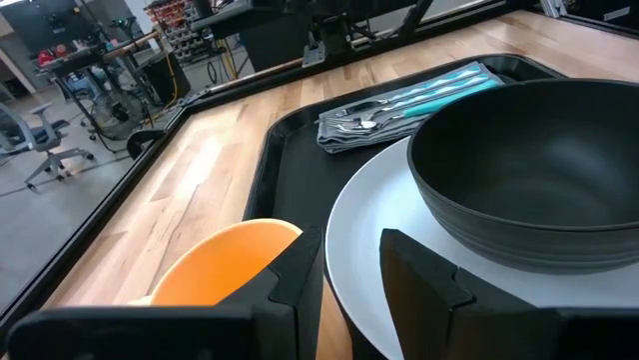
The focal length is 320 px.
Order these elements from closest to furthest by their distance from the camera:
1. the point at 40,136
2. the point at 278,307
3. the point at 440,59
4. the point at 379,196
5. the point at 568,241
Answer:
the point at 278,307
the point at 568,241
the point at 379,196
the point at 440,59
the point at 40,136

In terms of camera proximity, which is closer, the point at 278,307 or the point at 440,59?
the point at 278,307

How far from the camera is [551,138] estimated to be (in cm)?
24.4

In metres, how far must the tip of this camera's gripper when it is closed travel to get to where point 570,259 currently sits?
0.124

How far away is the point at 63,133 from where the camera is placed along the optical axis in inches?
143.79

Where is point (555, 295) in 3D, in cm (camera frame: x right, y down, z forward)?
(13.1, 6.3, 18.0)

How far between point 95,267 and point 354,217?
31.1 centimetres

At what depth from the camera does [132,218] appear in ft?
1.407

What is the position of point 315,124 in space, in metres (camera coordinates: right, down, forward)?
(-0.011, -0.088, 0.487)

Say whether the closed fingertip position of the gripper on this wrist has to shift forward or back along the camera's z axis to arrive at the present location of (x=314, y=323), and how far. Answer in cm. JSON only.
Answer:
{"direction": "back", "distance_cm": 3.0}

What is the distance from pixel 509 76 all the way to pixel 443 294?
0.462 m

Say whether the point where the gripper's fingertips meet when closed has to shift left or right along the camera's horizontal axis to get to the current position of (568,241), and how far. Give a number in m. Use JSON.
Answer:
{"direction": "right", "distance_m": 0.104}

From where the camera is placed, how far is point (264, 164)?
399mm

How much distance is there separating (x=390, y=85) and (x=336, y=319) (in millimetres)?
388

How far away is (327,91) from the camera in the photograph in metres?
0.578

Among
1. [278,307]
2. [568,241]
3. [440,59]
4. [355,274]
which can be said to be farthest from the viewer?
[440,59]

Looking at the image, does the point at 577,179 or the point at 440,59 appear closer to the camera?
the point at 577,179

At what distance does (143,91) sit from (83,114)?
2.455 ft

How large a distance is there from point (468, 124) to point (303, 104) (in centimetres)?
36.0

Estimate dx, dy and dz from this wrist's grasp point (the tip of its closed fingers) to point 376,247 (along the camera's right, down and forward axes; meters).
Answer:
(0.029, 0.027, 0.124)

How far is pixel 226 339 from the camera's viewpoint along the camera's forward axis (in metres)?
0.035

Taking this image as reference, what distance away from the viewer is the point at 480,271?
0.665 ft

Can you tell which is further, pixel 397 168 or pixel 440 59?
pixel 440 59

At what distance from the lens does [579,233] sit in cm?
14.2

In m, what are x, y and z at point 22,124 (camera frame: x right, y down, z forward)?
(-2.860, -0.556, 3.051)

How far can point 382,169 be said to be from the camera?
0.293m

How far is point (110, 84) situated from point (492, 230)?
13.604ft
